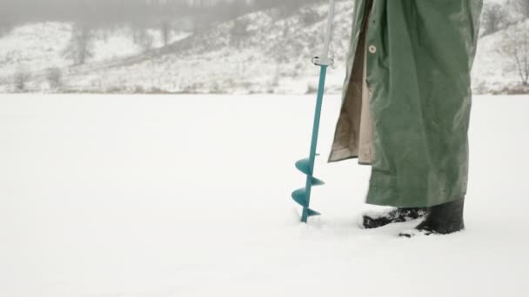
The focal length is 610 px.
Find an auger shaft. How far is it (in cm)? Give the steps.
Position in the image: (315, 141)
Edges: (304, 221), (324, 65)
Span in the image = sqrt((324 - 304)^2 + (221 - 65)^2) = 157 px
True span ≈ 67.5 cm
Distance = focal length * true span / span in the image = 610 * 67.5 / 157 = 262.3 cm
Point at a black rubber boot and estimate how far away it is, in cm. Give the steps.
Position in the image: (392, 217)
Edges: (362, 222), (426, 210)
Span in the image = sqrt((426 - 362)^2 + (222 - 210)^2) = 65 px
True span ≈ 29.0 cm
Distance = focal length * true span / span in the image = 610 * 29.0 / 65 = 272.2 cm
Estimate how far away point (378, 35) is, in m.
2.446
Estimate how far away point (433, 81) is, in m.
2.433
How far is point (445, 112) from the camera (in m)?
2.436
